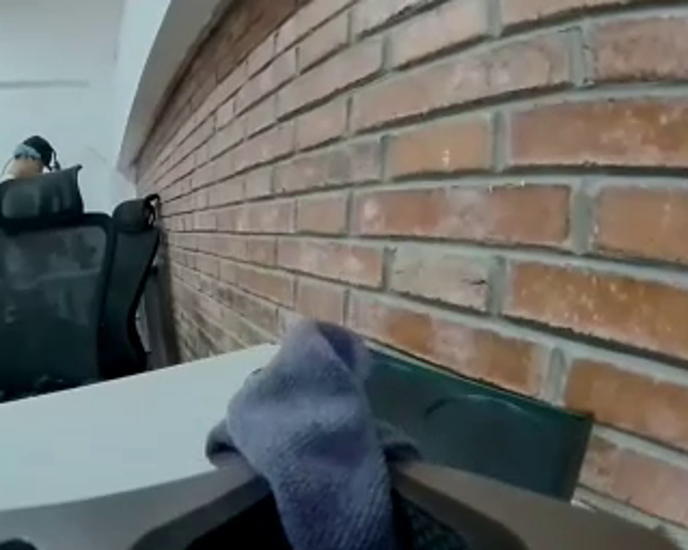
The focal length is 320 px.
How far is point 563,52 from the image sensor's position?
0.612ft

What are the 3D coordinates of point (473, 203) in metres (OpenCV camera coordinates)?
(0.108, -0.060, 0.262)

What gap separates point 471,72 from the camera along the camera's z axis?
24.5cm

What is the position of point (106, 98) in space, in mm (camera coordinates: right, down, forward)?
(-1837, -1409, 2046)

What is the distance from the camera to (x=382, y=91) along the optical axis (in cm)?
32.3

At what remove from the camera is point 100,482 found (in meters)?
0.21

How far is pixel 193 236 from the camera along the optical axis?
0.94 meters

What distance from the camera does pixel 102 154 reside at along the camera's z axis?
2109 mm

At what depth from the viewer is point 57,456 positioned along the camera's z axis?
22.9 cm

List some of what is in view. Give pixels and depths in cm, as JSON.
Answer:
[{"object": "black box", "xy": [482, 421], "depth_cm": 21.7}]

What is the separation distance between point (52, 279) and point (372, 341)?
3.038 ft

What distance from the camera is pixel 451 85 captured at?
0.26 meters

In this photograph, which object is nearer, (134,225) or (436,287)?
(436,287)

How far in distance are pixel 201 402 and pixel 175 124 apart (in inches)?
41.81

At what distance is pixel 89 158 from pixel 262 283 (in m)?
2.50

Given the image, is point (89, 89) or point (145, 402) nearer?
point (145, 402)

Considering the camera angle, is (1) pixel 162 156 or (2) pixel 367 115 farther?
(1) pixel 162 156

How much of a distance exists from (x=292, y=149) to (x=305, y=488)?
1.534ft
